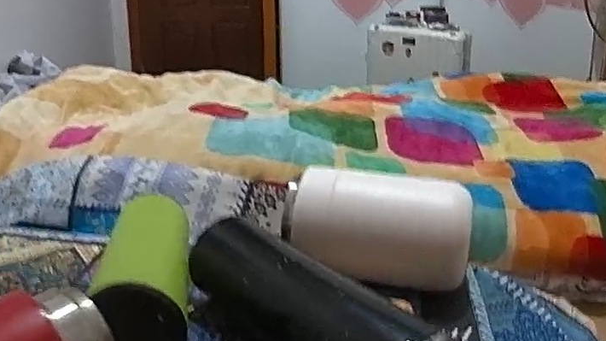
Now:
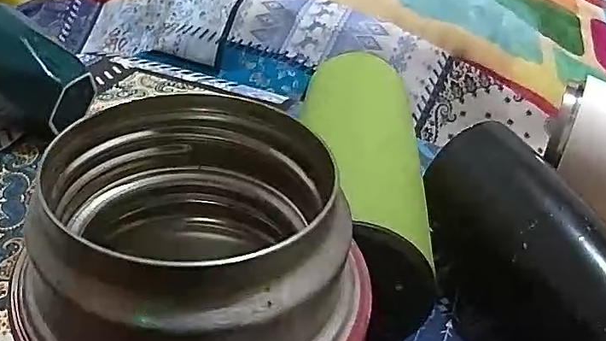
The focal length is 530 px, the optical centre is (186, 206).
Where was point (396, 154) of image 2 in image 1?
[158, 248]
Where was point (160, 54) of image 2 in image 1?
[24, 223]
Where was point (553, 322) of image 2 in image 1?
[270, 320]
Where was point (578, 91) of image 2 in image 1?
[298, 180]
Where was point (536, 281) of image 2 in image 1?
[255, 299]
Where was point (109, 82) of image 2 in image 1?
out of view
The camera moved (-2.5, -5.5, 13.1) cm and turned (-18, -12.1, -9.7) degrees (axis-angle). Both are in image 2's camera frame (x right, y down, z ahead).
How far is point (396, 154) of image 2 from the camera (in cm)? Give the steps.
Match in image 1: (158, 248)
Lens distortion: too large to triangulate
Depth by eye: about 19.6 cm
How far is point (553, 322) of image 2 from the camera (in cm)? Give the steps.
Match in image 1: (270, 320)
Lens distortion: too large to triangulate
Depth by eye: about 15.0 cm
